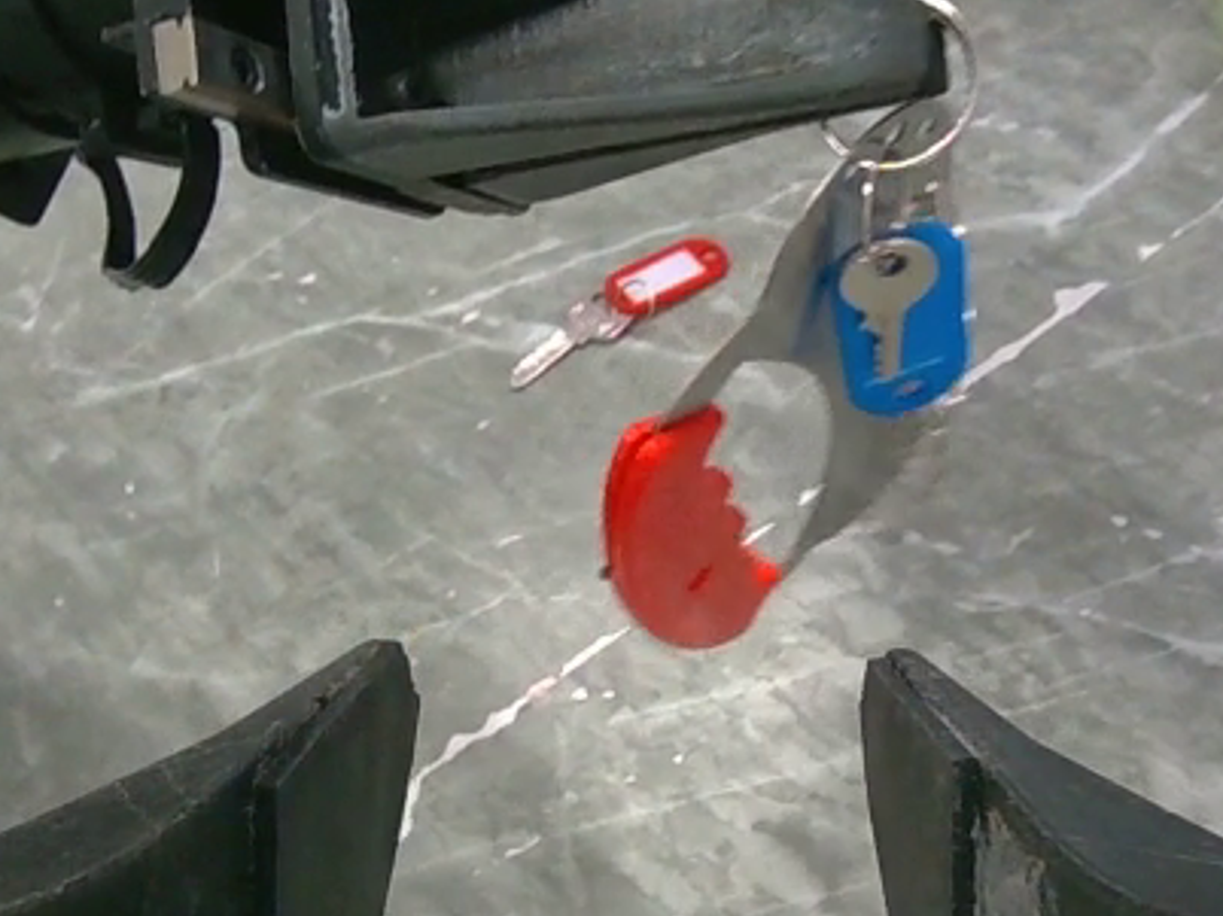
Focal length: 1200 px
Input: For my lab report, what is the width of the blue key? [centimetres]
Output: 1.9 centimetres.
